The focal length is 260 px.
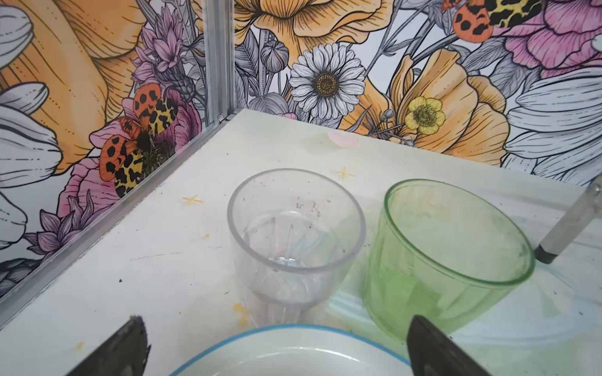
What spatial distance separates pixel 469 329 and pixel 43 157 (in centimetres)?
39.3

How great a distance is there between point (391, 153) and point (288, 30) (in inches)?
9.85

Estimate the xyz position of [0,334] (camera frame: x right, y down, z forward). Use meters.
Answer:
(-0.201, 0.092, 0.161)

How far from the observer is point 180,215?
0.265m

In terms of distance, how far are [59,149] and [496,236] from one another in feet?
1.212

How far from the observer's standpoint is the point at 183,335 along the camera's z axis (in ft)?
0.595

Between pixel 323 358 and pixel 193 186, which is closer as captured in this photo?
pixel 323 358

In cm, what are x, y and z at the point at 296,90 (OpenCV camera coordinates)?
(-1.1, -16.6, 48.1)

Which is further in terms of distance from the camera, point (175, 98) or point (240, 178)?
point (175, 98)

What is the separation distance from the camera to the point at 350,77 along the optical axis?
0.446m

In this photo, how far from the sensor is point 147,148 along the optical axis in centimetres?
35.5

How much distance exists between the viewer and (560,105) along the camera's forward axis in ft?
1.319

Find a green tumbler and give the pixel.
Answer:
[441, 253]

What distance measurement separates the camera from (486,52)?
38.7 cm

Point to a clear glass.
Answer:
(294, 241)

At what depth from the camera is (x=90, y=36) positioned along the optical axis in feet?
0.789

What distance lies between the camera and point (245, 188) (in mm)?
172

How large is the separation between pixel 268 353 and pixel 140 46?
1.109 feet

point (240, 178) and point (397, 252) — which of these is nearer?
point (397, 252)
